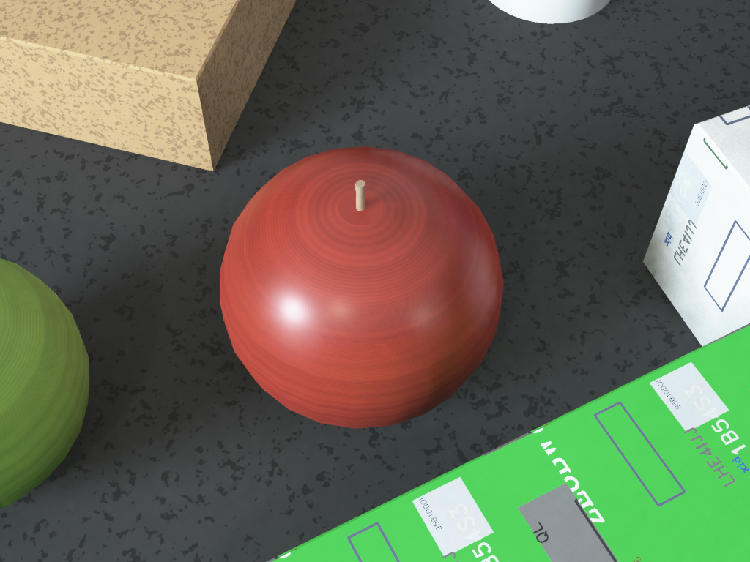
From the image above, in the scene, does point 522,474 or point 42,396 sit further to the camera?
point 42,396

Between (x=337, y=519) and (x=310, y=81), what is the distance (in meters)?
0.182

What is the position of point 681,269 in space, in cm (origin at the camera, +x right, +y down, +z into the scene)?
(10.0, -0.4, 34.9)

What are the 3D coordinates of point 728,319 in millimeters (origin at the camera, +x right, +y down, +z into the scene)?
(110, 12, 332)

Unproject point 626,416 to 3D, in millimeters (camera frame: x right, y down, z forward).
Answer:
(63, 34, 266)

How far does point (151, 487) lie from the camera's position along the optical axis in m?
0.325

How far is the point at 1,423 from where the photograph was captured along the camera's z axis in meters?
0.276

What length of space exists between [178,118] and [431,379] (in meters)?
0.145

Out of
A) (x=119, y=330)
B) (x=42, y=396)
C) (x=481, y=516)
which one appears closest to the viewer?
(x=481, y=516)

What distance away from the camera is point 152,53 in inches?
14.24

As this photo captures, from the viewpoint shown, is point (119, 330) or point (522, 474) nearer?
point (522, 474)

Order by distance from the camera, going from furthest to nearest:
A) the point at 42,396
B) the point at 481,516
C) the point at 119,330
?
the point at 119,330, the point at 42,396, the point at 481,516

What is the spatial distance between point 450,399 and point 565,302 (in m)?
0.055

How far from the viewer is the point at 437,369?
0.292 meters

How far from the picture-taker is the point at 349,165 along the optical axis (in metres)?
0.299

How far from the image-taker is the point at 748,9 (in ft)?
1.459

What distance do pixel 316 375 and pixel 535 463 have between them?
0.211ft

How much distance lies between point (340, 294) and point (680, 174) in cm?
12.1

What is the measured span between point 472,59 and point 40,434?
23.2cm

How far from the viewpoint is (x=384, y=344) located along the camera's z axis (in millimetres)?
281

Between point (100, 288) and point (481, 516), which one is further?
point (100, 288)

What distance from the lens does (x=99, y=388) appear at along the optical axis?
344mm

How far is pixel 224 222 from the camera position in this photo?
15.02 inches
